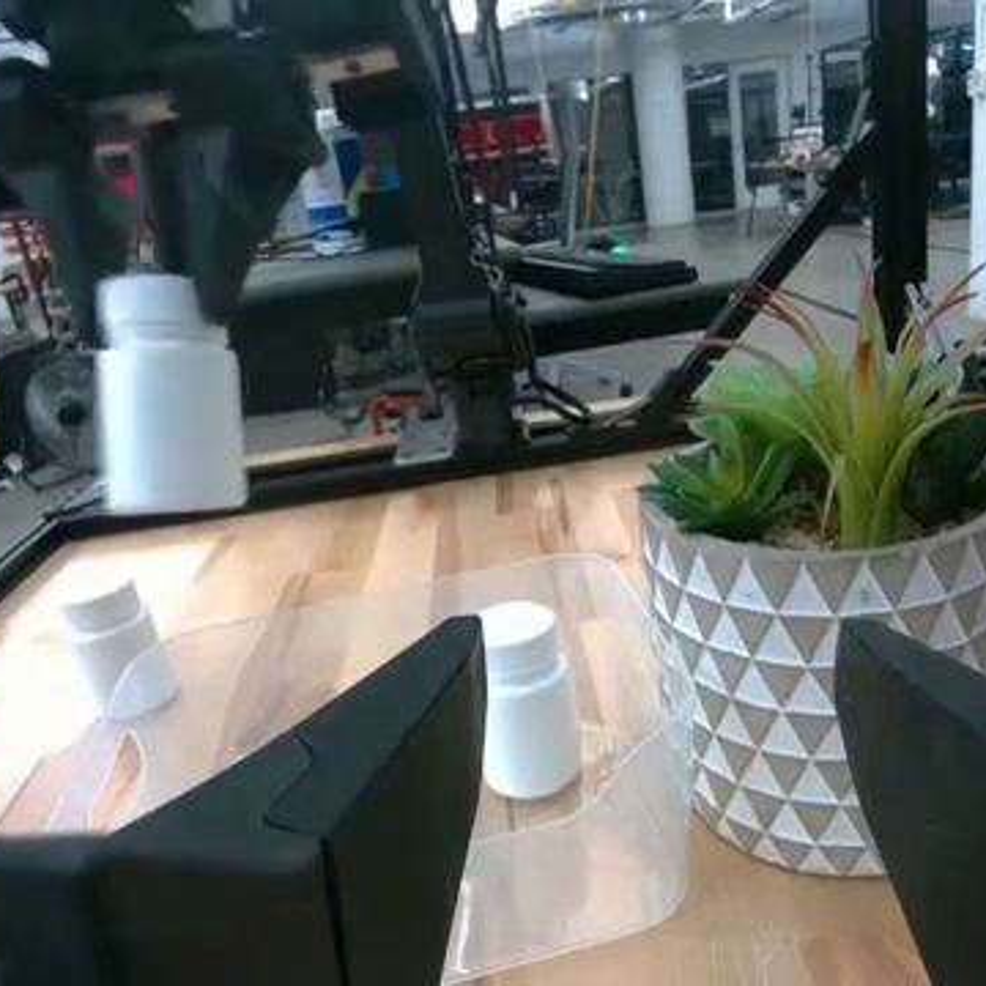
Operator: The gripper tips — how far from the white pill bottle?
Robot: The gap from the gripper tips to the white pill bottle is around 21.3cm.
